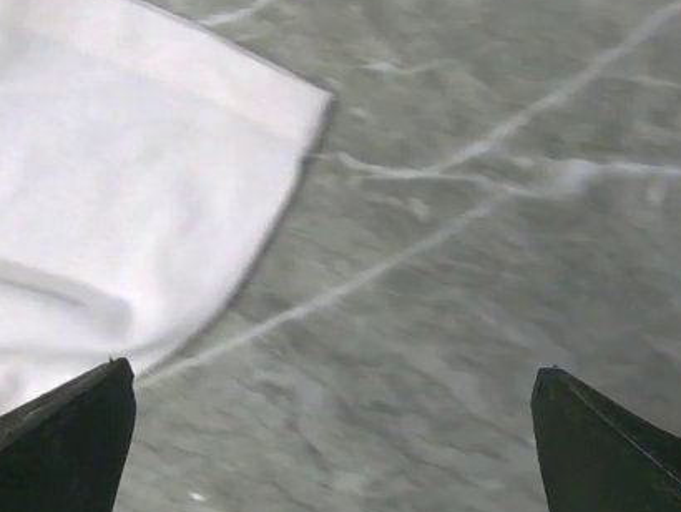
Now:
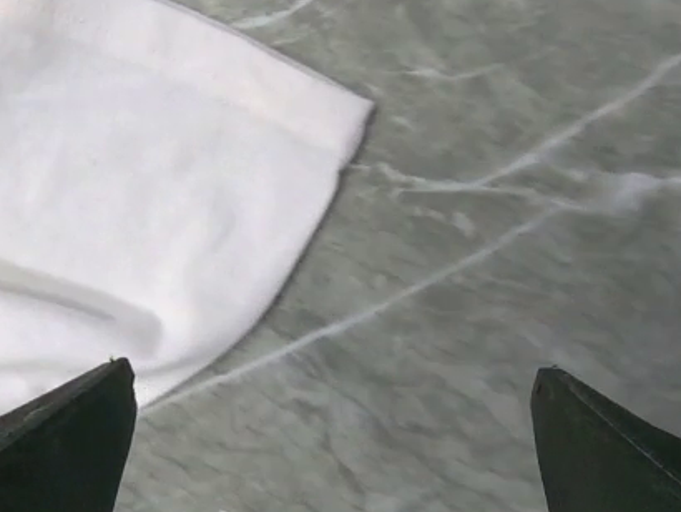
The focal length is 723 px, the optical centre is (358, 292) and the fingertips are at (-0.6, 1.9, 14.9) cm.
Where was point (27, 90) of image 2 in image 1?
out of view
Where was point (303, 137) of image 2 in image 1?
[267, 128]
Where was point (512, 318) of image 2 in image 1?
[467, 298]
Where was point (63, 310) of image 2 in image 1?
[36, 296]
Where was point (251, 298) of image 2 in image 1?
[219, 283]
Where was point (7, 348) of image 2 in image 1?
out of view
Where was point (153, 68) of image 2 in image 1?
[121, 63]
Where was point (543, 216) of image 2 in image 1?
[494, 201]
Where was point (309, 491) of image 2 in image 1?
[277, 470]
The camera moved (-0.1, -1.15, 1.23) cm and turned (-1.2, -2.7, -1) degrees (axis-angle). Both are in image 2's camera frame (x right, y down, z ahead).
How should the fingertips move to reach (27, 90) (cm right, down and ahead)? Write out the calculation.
Same point in image 1: out of view, so can't triangulate
Depth by eye ≈ 22.8 cm
Right of the camera = (x - centre x) · depth / focal length = (27 - 358) · 22.8 / 723 = -10.4 cm
Down from the camera = (y - centre y) · depth / focal length = (90 - 292) · 22.8 / 723 = -6.4 cm
Offset = (right, down, depth) - fingertips = (-10.4, -6.4, 22.8) - (-0.6, 1.9, 14.9) = (-9.8, -8.3, 7.9) cm
Would the fingertips close on that exact spot? no
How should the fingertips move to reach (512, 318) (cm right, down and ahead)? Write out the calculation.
Same point in image 1: (467, 298)
Lens distortion: small
Corrected for the turn = (467, 298) rotated by (1.2, 2.7, 1) degrees = (502, 285)
Disparity in y = 285 - 318 = -33 px
Pixels from centre = 285 - 292 = -7 px
Depth = (focal length · move down - pixels from centre · move ahead) / disparity = (723 · (-1.15) - (-7) · 1.23) / (-33) = (-831.45 - (-8.61)) / (-33) = -822.84 / (-33) = 24.9 cm
Right of the camera = (x - centre x) · depth / focal length = (512 - 358) · 24.9 / 723 = 5.3 cm
Down from the camera = (y - centre y) · depth / focal length = (318 - 292) · 24.9 / 723 = 0.9 cm
Offset = (right, down, depth) - fingertips = (5.3, 0.9, 24.9) - (-0.6, 1.9, 14.9) = (5.9, -1.0, 10.0) cm
Would the fingertips close on that exact spot? no
